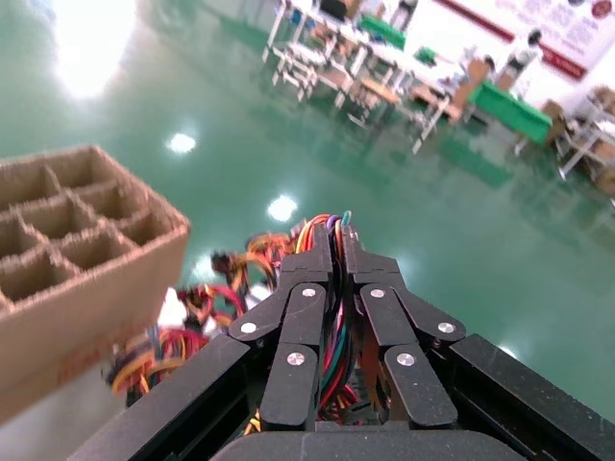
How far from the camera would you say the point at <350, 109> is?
181.9 inches
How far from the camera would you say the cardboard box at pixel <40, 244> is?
22.9 inches
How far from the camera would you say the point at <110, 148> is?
97.8 inches
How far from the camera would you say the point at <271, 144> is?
133.1 inches
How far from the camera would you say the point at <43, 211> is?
25.3 inches
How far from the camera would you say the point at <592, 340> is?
114.2 inches
